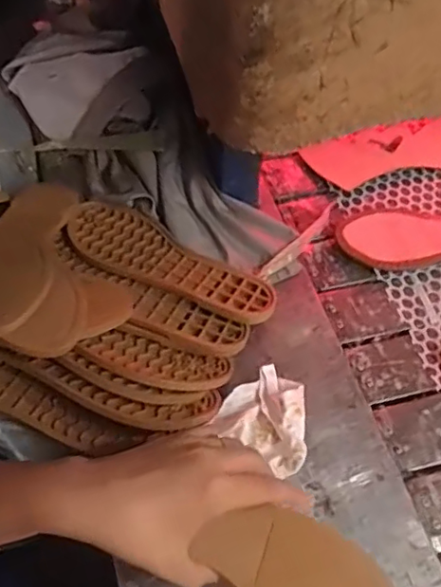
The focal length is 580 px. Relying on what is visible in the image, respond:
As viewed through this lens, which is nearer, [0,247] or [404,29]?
[404,29]

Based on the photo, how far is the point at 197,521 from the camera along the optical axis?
35.3 cm

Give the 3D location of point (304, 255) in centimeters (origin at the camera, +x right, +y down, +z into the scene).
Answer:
(9.0, -4.0, 61.8)

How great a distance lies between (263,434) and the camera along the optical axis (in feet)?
1.557

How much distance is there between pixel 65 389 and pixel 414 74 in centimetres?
39.2

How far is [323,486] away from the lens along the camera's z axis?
0.464 metres

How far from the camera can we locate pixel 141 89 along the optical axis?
0.632 metres

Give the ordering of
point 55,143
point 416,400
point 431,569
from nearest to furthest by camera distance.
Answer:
point 431,569 → point 416,400 → point 55,143

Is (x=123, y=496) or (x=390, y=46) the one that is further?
(x=390, y=46)

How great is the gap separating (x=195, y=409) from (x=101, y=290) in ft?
0.450

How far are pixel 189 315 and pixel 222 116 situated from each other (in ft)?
0.592

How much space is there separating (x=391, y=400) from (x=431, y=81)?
28.7 centimetres

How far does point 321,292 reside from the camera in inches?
23.45

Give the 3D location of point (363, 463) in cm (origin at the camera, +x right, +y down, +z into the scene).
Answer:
(11.8, 14.0, 47.6)

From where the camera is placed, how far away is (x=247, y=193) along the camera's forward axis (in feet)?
1.932

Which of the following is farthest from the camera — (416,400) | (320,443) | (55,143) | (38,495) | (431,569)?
(55,143)

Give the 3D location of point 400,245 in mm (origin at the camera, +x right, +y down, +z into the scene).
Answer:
(193, -52, 623)

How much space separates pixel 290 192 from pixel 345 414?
0.280 meters

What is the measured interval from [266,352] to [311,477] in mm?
118

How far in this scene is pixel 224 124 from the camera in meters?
0.522

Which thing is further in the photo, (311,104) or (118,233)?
(118,233)

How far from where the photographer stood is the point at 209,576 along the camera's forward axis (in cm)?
37.9

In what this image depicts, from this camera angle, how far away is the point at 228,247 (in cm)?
57.4
